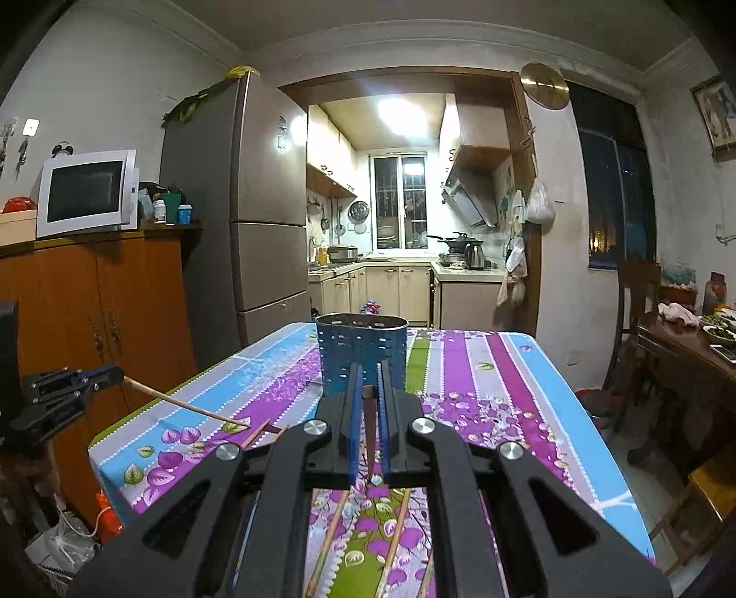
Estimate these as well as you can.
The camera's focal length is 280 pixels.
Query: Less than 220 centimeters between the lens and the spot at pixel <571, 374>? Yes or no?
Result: Yes
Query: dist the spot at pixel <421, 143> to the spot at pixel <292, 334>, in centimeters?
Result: It comes to 335.5 centimeters.
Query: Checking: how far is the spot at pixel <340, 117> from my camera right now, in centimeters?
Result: The camera is 240.8 centimeters from the spot at pixel <340, 117>.
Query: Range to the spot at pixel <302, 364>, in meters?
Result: The camera is 0.625 meters from the spot at pixel <302, 364>.
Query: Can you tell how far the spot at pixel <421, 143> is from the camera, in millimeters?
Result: Depth: 3218 millimeters.
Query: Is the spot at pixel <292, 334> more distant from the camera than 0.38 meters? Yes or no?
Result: Yes
